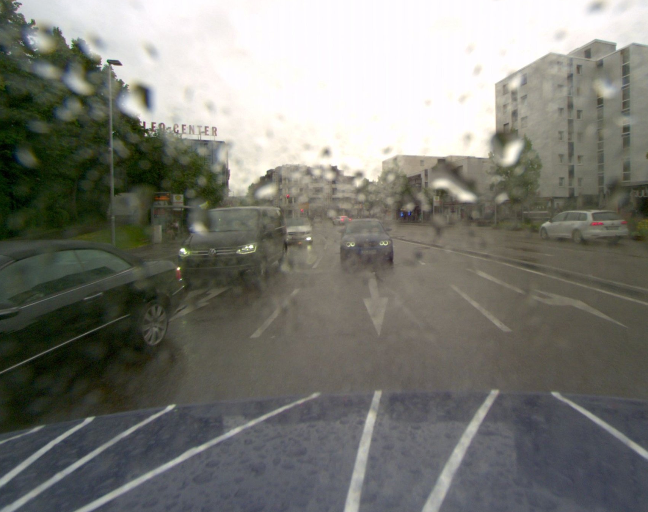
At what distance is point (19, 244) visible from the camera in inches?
735

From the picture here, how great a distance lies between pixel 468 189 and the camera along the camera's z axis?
148 feet

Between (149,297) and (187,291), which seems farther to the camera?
(187,291)

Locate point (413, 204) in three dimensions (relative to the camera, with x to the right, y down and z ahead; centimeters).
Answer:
(1740, -971, 6244)

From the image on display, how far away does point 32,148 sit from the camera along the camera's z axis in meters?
20.8

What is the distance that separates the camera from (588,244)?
12488mm

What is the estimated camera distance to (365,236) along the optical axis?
37.1 ft

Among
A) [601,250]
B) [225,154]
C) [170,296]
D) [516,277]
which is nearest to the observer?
[170,296]

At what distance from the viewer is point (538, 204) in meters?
41.7

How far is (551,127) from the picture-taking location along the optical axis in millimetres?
35285

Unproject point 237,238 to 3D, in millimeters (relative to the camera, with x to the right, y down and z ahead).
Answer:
(-1965, -470, 8829)

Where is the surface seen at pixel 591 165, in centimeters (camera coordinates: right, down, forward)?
(3282, -1090, 3648)

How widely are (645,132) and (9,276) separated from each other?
164 ft

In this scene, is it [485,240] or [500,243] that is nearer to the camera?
[500,243]

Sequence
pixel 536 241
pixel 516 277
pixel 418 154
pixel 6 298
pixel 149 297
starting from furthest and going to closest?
pixel 418 154 → pixel 536 241 → pixel 516 277 → pixel 149 297 → pixel 6 298

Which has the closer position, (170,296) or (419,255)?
(170,296)

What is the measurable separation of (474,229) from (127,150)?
29.4 m

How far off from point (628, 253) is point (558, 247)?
2.75 meters

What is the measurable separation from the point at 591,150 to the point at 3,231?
171 ft

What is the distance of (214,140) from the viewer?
4740 centimetres

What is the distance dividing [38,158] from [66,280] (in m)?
22.7

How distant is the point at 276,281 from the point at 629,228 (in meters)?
13.0

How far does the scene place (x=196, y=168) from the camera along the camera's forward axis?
3407 cm
